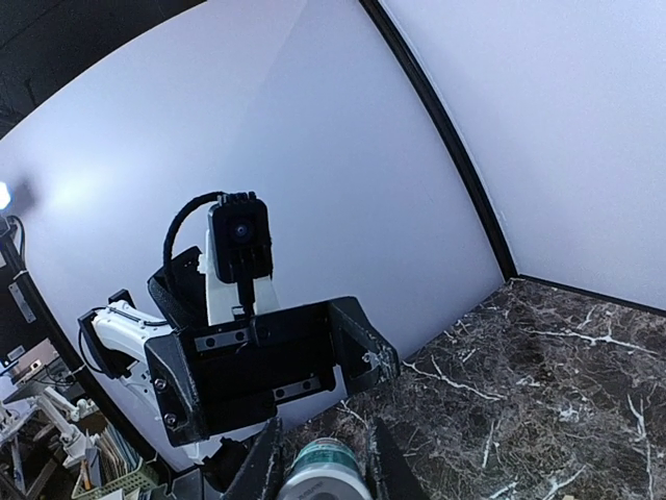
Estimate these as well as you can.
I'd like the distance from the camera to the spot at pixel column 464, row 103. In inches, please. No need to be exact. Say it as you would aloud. Twenty-seven inches
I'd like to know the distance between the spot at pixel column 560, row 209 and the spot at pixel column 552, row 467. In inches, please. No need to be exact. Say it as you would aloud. Eighteen inches
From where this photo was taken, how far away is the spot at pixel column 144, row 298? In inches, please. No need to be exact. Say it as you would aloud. Twenty-seven inches
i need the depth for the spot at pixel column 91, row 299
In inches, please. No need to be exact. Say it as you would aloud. Twenty-six inches
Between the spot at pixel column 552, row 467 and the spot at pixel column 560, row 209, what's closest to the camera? The spot at pixel column 552, row 467
